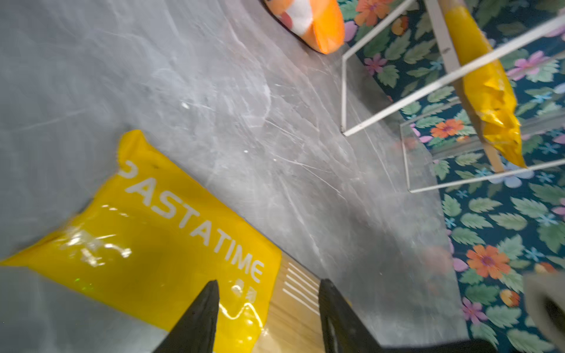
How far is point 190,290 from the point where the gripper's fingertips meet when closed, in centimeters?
6.4

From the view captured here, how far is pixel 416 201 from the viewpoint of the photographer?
51.5cm

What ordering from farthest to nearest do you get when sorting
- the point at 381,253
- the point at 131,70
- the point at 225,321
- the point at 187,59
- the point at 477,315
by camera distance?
the point at 477,315 → the point at 381,253 → the point at 187,59 → the point at 131,70 → the point at 225,321

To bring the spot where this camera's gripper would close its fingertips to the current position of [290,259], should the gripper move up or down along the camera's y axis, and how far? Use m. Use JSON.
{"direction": "down", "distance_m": 0.022}

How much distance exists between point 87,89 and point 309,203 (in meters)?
0.232

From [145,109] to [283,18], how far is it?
245mm

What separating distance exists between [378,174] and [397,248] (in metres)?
0.139

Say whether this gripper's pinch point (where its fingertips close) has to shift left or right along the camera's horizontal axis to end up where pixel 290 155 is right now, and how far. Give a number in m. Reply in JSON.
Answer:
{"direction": "right", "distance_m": 0.026}

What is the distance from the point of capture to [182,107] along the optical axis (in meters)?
0.180

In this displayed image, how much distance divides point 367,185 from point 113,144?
14.58 inches

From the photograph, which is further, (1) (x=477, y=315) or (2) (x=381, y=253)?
(1) (x=477, y=315)

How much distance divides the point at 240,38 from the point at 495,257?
86.0 cm

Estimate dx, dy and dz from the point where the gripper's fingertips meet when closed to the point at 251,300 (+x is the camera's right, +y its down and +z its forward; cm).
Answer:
(-1.4, 3.6, 5.6)

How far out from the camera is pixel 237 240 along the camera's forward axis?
15.6cm

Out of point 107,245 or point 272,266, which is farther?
point 272,266

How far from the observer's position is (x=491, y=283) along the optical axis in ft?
1.849

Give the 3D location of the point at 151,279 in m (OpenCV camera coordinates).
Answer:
(-0.072, 0.057, 0.118)

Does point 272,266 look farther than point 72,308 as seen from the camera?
Yes

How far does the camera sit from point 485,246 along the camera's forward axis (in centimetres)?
60.0

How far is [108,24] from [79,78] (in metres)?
0.055

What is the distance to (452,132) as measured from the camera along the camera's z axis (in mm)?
700

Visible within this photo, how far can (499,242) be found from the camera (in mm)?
580

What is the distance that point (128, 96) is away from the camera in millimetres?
155

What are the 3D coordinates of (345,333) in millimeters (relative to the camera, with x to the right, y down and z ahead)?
(24, 47, 64)

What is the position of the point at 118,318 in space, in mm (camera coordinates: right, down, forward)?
(-94, 81, 121)

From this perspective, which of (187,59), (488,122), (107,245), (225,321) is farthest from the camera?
(488,122)

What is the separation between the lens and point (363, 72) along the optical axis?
1.672 feet
